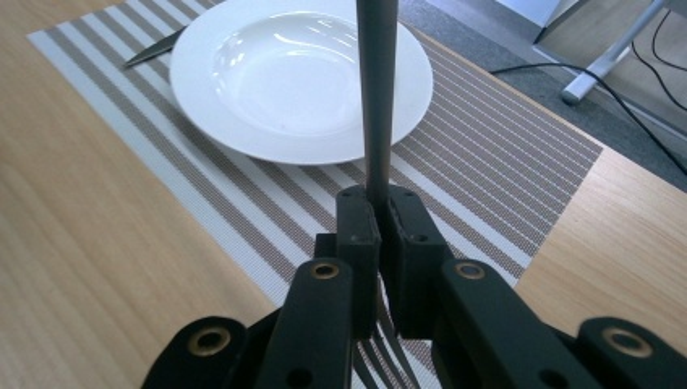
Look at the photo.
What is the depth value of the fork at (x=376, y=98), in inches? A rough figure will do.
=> 3 in
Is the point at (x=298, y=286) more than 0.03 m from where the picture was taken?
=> yes
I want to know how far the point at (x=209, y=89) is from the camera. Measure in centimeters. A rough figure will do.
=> 27 cm
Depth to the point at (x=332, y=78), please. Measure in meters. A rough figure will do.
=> 0.32 m
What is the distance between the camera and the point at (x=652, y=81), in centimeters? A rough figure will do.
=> 142 cm
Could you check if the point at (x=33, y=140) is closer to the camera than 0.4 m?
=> yes
